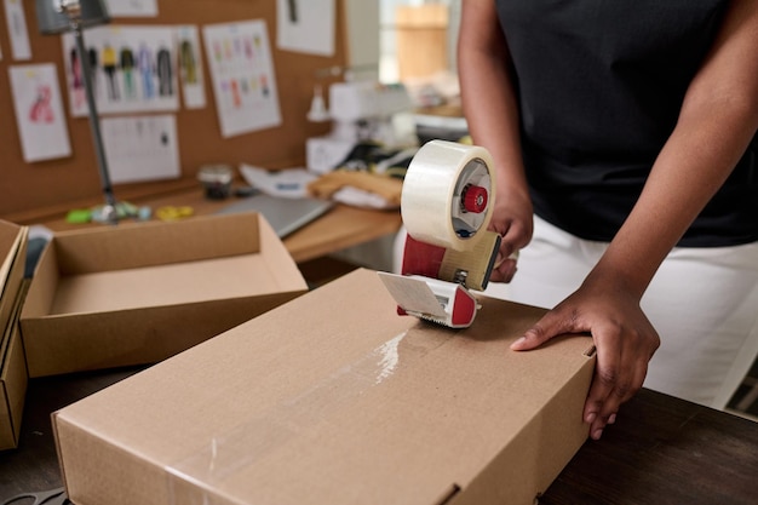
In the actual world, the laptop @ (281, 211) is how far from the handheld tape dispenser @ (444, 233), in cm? 100
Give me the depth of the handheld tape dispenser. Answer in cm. 134
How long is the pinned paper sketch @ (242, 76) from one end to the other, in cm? 25
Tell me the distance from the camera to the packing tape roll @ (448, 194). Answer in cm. 132
